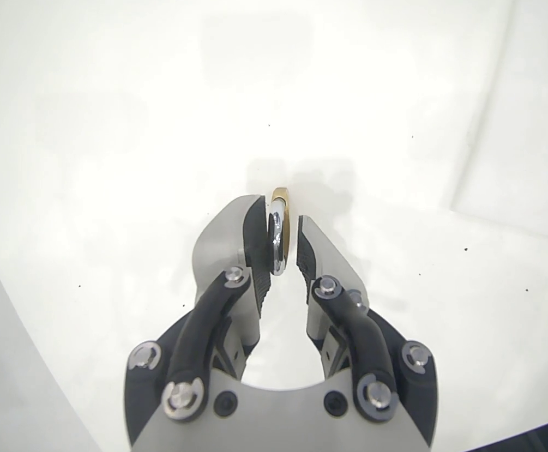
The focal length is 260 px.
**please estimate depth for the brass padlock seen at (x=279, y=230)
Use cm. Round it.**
12

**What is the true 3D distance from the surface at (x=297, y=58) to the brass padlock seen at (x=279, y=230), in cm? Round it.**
11

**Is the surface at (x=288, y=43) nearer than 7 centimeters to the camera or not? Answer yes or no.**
No

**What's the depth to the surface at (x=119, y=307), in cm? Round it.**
21

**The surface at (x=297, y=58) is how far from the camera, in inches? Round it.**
6

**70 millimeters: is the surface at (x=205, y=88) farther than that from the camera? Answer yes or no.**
Yes

